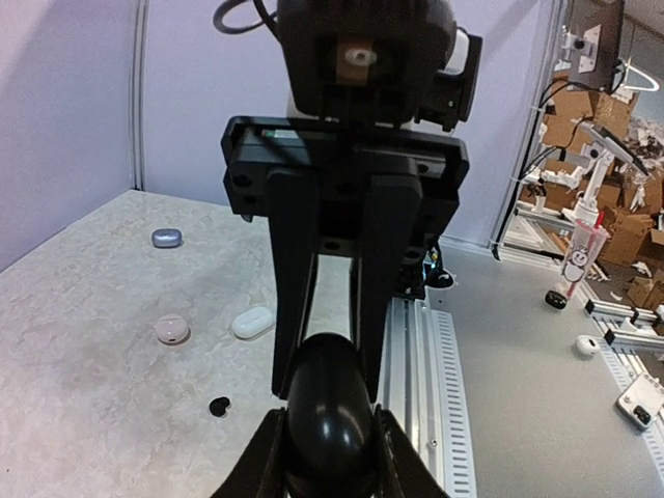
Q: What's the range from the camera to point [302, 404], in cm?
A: About 8.6 cm.
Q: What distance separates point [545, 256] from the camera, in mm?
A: About 888 mm.
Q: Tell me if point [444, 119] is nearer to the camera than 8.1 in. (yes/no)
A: No.
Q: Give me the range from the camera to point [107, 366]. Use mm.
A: About 385 mm.
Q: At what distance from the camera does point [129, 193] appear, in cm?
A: About 86.9 cm.
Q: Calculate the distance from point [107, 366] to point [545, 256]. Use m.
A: About 1.051 m.
